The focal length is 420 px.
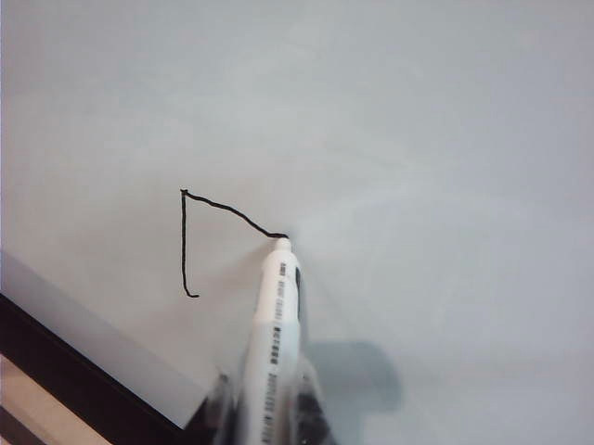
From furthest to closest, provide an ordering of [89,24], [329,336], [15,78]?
[15,78] > [89,24] > [329,336]

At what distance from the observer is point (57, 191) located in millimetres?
326

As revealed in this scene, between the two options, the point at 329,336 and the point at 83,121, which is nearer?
the point at 329,336

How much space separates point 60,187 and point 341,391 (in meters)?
0.257

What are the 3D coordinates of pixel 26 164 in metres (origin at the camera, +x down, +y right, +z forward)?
(-0.047, -0.228, 0.350)

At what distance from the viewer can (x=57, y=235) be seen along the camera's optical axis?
33.1cm

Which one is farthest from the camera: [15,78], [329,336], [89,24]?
[15,78]

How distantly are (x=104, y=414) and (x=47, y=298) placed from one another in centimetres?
11.3

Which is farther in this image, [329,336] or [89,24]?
[89,24]

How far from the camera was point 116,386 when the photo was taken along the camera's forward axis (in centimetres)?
34.7

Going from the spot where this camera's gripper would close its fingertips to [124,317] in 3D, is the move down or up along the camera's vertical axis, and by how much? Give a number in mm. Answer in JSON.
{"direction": "down", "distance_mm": 31}

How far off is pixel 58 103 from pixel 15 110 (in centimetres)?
6.3

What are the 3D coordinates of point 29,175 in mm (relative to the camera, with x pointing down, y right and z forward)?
(-37, -225, 349)

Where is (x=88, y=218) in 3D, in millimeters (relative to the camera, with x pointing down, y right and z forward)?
(-2, -148, 293)

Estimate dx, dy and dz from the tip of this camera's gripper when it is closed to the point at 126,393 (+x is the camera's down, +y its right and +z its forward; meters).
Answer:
(0.102, -0.132, 0.246)

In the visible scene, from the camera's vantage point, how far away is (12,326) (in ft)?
1.289

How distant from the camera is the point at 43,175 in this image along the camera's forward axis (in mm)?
337

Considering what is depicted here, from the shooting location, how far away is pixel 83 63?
11.45 inches

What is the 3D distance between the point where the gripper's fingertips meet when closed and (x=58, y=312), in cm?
33.8

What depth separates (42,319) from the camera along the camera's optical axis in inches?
15.19

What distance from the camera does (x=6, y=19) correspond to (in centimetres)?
32.7

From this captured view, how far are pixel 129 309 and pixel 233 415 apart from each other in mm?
232

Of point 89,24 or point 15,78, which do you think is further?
point 15,78

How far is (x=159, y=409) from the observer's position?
0.330 metres

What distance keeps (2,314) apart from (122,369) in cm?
16.2

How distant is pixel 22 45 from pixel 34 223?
14.0 centimetres
